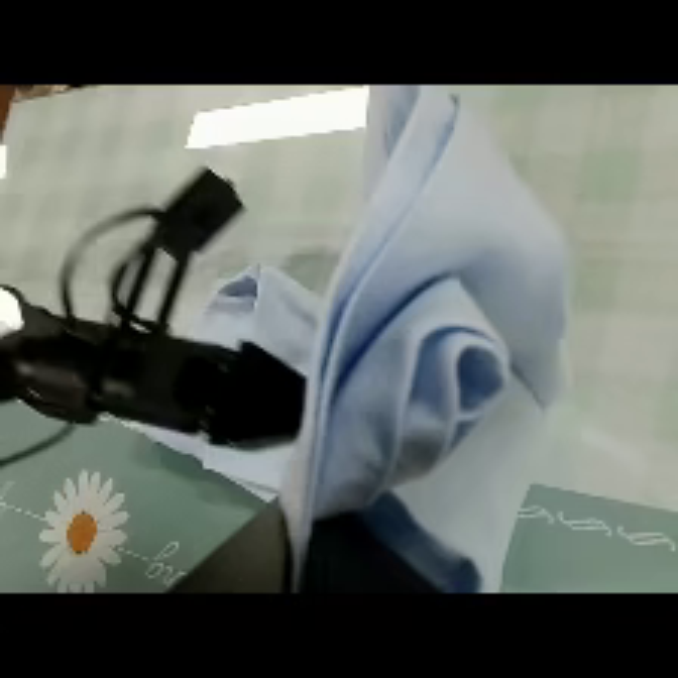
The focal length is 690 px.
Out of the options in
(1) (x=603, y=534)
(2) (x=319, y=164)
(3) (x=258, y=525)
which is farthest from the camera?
(2) (x=319, y=164)

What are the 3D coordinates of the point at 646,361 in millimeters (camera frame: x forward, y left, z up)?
(428, -216, 9)

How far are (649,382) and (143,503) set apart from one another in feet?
1.389

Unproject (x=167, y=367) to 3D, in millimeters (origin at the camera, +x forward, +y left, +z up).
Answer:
(442, 81, 6)

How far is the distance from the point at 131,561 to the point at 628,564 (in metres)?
0.405

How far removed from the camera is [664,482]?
40.7cm

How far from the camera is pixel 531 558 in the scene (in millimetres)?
436

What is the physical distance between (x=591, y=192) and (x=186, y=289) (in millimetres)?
359

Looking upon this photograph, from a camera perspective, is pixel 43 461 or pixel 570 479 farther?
pixel 43 461

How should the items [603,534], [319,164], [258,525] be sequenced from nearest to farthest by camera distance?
[258,525] < [603,534] < [319,164]

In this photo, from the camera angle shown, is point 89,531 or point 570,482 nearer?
point 570,482

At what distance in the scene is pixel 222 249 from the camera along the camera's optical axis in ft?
2.107

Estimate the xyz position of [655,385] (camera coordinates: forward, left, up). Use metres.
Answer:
(0.422, -0.219, -0.006)

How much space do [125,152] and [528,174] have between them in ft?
1.474

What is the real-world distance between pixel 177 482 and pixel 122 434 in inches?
3.56

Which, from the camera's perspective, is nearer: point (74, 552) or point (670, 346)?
point (670, 346)

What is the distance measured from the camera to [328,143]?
23.81 inches

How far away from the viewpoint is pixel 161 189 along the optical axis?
27.92 inches

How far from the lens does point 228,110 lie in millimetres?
686

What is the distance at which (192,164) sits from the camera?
69.6 cm

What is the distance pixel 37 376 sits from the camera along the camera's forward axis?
17.87 inches

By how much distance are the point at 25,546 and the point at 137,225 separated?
346mm

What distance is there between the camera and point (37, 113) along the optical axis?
0.881 m
